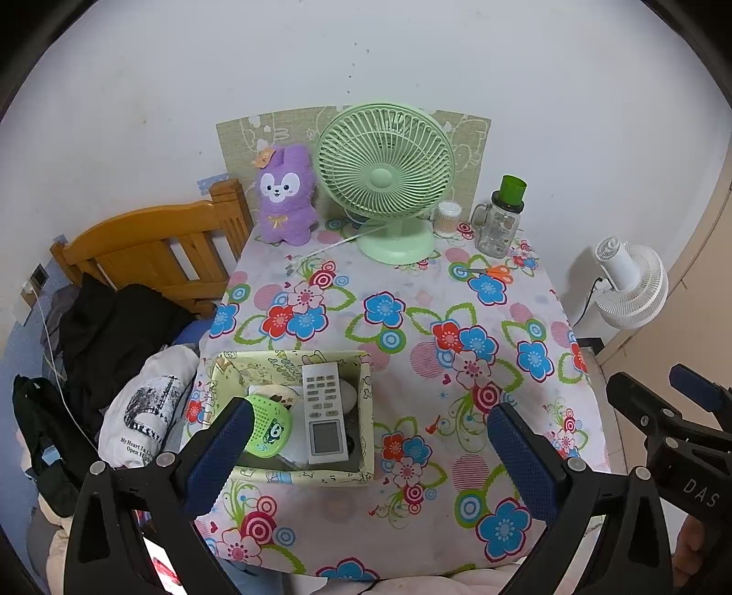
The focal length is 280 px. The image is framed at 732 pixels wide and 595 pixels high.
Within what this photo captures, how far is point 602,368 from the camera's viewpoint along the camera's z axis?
1.151m

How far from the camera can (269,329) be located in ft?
1.549

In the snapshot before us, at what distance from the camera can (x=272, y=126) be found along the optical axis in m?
0.467

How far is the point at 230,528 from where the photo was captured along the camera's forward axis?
27.2 centimetres

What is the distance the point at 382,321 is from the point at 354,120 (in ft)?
1.076

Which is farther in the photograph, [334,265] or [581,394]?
[334,265]

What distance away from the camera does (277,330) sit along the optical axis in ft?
1.544

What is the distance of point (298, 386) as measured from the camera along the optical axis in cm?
39.0

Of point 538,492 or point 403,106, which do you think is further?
point 403,106

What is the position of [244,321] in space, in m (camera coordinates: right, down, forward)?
(-0.230, 0.003, 0.482)

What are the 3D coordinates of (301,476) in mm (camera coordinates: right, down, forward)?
(-68, 158, 246)

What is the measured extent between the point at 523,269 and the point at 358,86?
1.743 ft

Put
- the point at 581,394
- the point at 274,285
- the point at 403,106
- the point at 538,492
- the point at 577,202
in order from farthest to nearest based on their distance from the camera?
the point at 577,202 > the point at 274,285 > the point at 581,394 > the point at 403,106 > the point at 538,492

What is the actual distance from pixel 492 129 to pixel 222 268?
816 mm

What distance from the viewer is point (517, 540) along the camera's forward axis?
0.259 meters

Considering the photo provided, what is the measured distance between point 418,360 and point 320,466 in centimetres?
22.5

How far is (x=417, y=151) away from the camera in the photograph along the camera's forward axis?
0.332m

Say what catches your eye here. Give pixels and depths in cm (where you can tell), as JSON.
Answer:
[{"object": "flower-print table", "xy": [412, 293], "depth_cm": 51.9}, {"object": "pale yellow-green fabric box", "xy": [293, 478], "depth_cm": 24.5}, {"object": "green desk fan", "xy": [384, 179], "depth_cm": 37.4}, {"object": "white floor fan", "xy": [632, 284]}, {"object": "round green perforated case", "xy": [268, 426], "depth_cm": 30.5}, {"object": "small cotton-swab tub", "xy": [447, 220], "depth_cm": 58.7}]
